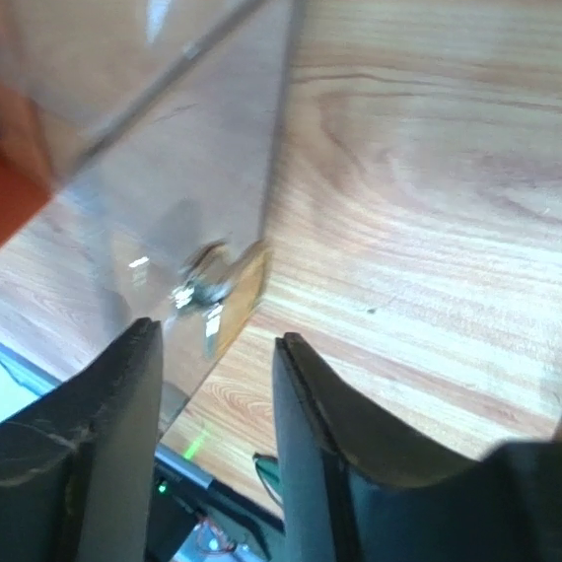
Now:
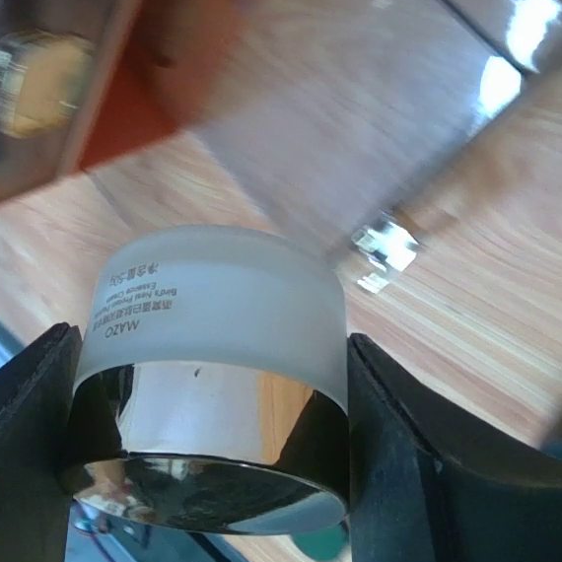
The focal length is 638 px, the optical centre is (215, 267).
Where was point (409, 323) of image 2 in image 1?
[341, 332]
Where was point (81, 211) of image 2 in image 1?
[46, 279]
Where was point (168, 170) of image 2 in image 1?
[72, 228]
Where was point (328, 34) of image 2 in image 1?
[89, 56]
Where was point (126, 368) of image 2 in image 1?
moved
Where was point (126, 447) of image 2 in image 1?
out of view
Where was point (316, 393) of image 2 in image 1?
moved
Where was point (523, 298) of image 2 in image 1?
[426, 286]
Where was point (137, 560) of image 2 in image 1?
out of view
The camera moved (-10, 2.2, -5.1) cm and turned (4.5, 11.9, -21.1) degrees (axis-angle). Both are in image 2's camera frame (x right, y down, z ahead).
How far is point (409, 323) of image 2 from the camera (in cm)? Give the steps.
Same point in image 1: (341, 332)
Lens distortion: small
With the camera's turn undone = (341, 332) rotated by (-4.5, -11.9, 21.1) degrees = (170, 398)
Shift in x = 170 - 409 = -239 px
Pixels from centre = 170 - 215 = -45 px
Depth = (focal length * move right - pixels from centre * move ahead) / shift = (638 * (-10) - (-45) * (-5.1)) / (-239) = (-6380 - 229.5) / (-239) = -6609.5 / (-239) = 27.7 cm
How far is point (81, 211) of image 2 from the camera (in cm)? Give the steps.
Same point in image 1: (46, 279)
Lens distortion: small
With the camera's turn undone = (46, 279) rotated by (-4.5, -11.9, 21.1) degrees = (-105, 239)
Shift in x = -105 - 81 = -186 px
Pixels from centre = -105 - 215 = -320 px
Depth = (focal length * move right - pixels from centre * move ahead) / shift = (638 * (-10) - (-320) * (-5.1)) / (-186) = (-6380 - 1632) / (-186) = -8012 / (-186) = 43.1 cm
